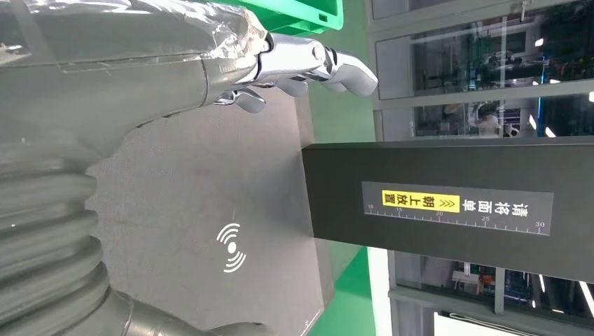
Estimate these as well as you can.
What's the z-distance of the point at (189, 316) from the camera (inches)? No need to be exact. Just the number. 11
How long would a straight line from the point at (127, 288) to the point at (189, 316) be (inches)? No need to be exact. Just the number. 3
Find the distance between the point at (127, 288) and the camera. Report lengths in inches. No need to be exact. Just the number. 9
